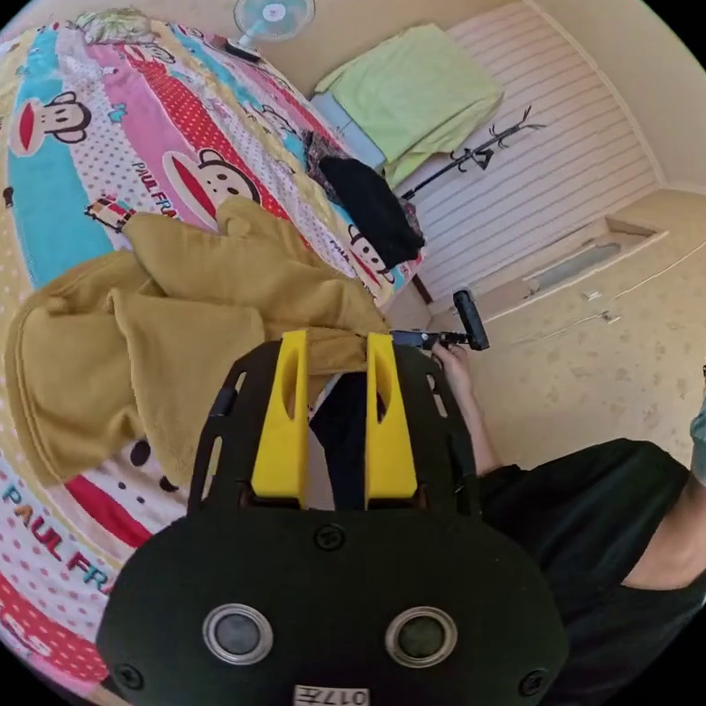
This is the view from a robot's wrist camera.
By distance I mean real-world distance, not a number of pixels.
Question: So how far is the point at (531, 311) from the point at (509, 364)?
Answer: 0.49 m

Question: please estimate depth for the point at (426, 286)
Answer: 2.58 m

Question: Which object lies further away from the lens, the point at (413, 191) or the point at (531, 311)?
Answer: The point at (413, 191)

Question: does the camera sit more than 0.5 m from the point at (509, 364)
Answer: Yes

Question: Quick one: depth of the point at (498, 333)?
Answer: 1.39 m

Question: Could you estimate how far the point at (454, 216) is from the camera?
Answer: 2.02 m

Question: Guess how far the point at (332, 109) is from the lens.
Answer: 1.34 m

